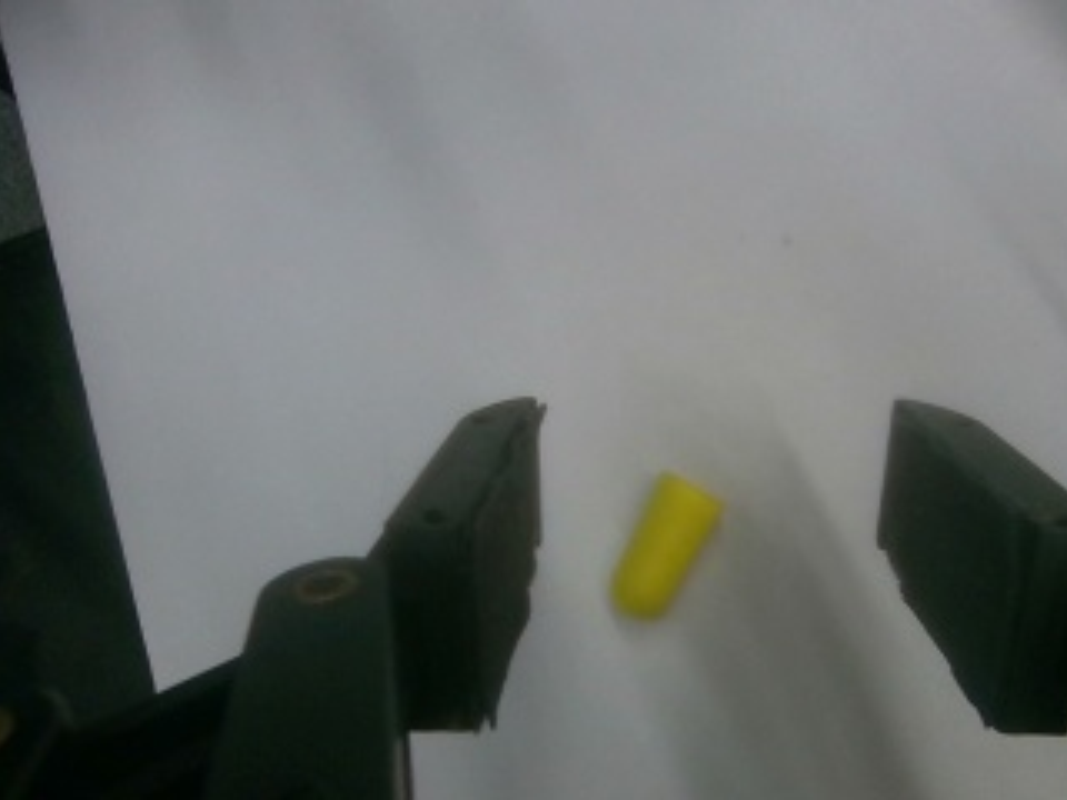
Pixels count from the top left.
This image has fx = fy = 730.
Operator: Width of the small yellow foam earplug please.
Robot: about 0.4 inches
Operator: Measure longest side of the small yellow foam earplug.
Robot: about 1.0 inches
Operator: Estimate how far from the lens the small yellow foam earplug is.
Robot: about 4.8 inches
